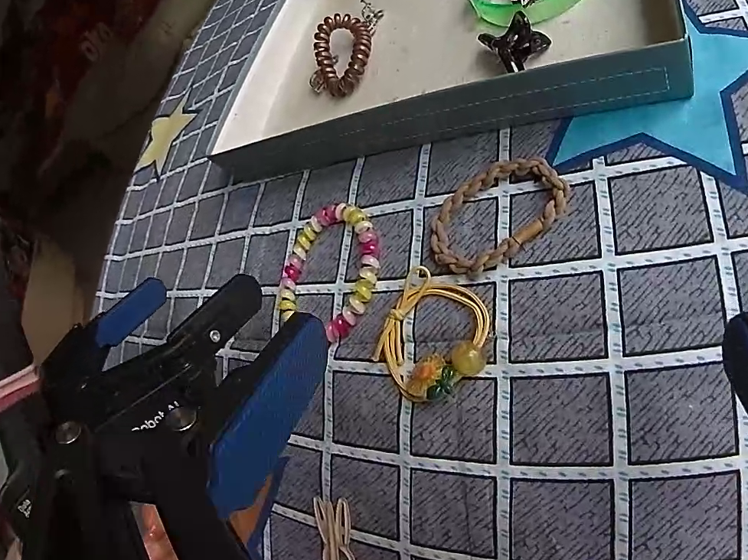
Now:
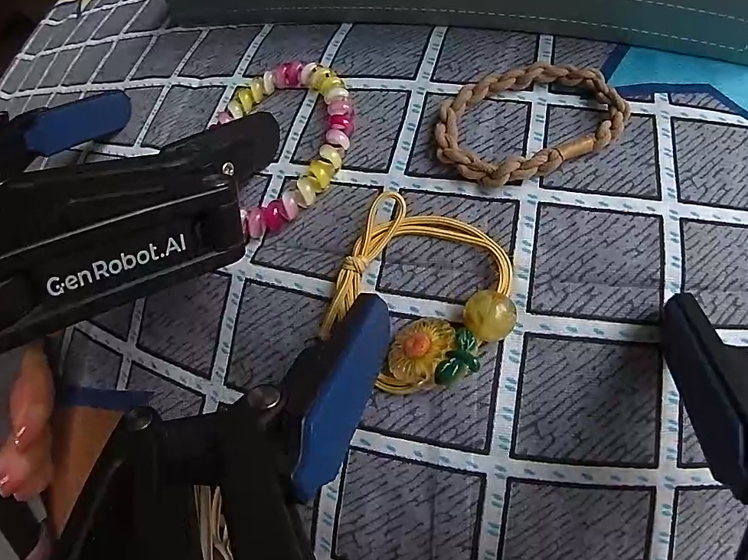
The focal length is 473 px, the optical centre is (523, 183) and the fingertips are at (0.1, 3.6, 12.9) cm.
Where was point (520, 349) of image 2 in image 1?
[508, 389]
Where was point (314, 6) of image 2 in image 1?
[333, 154]
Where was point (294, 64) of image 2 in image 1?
[329, 206]
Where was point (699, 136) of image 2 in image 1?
[633, 189]
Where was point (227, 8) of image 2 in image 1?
[271, 167]
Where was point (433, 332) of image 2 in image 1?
[431, 367]
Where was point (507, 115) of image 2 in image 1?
[481, 212]
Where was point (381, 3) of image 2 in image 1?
[380, 139]
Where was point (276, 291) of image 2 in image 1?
[353, 375]
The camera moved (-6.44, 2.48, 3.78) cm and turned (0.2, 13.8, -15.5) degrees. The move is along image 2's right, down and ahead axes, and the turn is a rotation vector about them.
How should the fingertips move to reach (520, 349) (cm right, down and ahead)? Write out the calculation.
In image 1: (508, 389)
Lens distortion: small
Corrected for the turn = (508, 389) rotated by (-0.2, -13.8, 15.5) degrees = (333, 374)
Parallax in x = 333 - 520 = -187 px
Pixels from centre = 333 - 523 = -190 px
Depth = (focal length * move right - pixels from centre * move ahead) / parallax = (473 * (-6.44) - (-190) * 3.78) / (-187) = (-3046.12 - (-718.2)) / (-187) = -2327.92 / (-187) = 12.4 cm
Right of the camera ≈ -0.1 cm
Down from the camera ≈ 4.6 cm
Offset = (right, down, depth) - fingertips = (-0.1, 4.6, 12.4) - (0.1, 3.6, 12.9) = (-0.2, 1.0, -0.5) cm
If I closed now, would that point be between the fingertips? yes
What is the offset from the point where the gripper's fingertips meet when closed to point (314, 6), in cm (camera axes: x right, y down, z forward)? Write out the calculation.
In image 1: (333, 154)
Lens distortion: too large to triangulate
Estimated depth ≈ 18.1 cm
Right of the camera ≈ -9.1 cm
Down from the camera ≈ -7.7 cm
Offset = (right, down, depth) - fingertips = (-9.1, -7.7, 18.1) - (0.1, 3.6, 12.9) = (-9.2, -11.3, 5.2) cm
If I closed now, would that point be between the fingertips? no
